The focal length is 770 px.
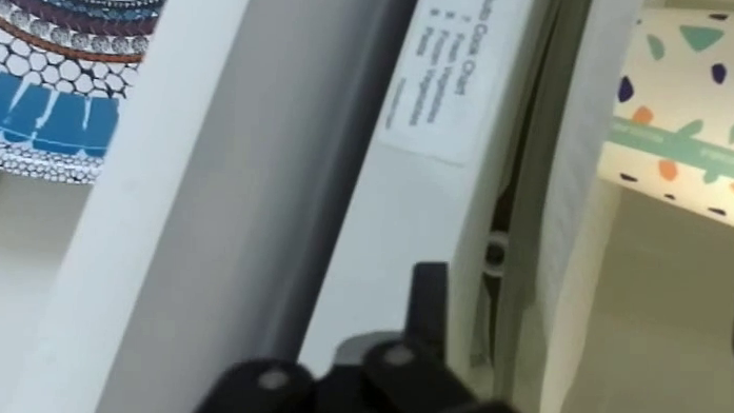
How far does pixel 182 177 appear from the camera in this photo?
15.9 centimetres

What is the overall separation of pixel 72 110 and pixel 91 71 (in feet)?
0.098

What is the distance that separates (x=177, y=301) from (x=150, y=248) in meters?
0.016

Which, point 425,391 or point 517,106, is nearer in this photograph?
point 425,391

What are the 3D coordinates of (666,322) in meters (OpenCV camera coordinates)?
(0.185, 0.072, 0.461)

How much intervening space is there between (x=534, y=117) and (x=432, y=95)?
4.4 cm

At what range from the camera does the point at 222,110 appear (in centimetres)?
16.5

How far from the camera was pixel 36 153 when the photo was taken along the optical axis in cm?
54.0

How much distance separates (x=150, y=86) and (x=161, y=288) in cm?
4.2

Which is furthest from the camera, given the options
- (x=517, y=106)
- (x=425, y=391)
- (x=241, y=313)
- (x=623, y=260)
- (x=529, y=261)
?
(x=623, y=260)

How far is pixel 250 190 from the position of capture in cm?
18.3

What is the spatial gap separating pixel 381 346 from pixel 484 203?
0.088 m

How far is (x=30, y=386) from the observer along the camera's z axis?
156mm

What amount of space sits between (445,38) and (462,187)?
0.131 feet

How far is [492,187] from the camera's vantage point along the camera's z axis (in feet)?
0.675

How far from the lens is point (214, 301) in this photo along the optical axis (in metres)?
0.180

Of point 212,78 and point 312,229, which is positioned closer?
point 212,78

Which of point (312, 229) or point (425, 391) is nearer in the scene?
point (425, 391)

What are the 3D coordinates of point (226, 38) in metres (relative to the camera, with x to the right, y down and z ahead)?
(-0.028, -0.035, 0.163)

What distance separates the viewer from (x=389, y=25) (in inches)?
8.99

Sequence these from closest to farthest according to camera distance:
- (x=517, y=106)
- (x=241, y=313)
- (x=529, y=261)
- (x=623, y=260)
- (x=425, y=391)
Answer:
(x=425, y=391) → (x=241, y=313) → (x=517, y=106) → (x=529, y=261) → (x=623, y=260)

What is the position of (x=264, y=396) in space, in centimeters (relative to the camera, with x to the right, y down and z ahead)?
(-1.4, 2.7, 11.1)

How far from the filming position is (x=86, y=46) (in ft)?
1.830
